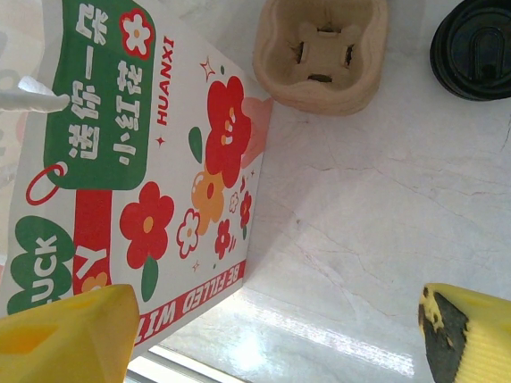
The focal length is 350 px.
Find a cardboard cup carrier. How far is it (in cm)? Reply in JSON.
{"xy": [321, 44], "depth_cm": 32.5}
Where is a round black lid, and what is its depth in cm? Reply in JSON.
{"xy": [494, 42], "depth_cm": 30.2}
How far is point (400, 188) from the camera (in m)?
0.339
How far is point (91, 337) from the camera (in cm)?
7.2
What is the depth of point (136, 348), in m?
0.205
